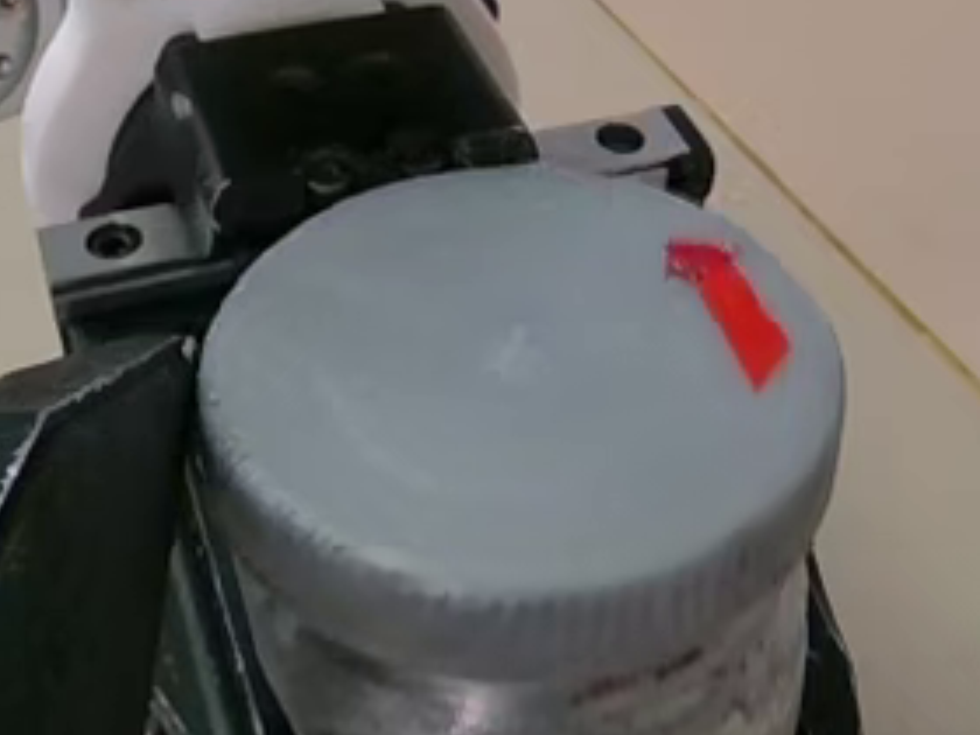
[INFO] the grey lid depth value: 9.2 cm
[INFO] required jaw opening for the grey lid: 4.4 cm
